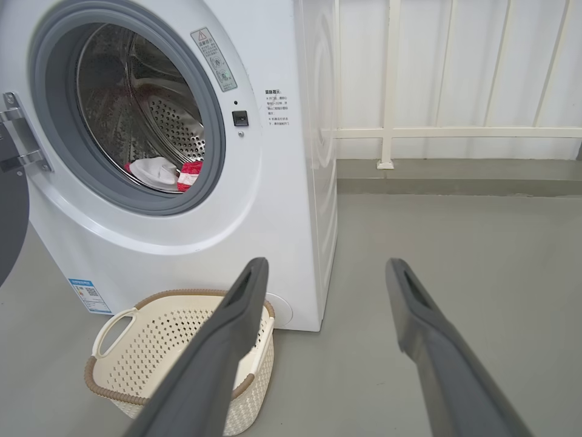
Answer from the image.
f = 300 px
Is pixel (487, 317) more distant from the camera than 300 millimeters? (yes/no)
Yes.
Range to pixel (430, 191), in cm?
118.2
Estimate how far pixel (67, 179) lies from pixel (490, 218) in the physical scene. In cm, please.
115.5
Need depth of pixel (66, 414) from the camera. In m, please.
0.565
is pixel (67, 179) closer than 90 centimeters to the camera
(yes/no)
Yes.
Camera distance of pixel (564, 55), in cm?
97.4
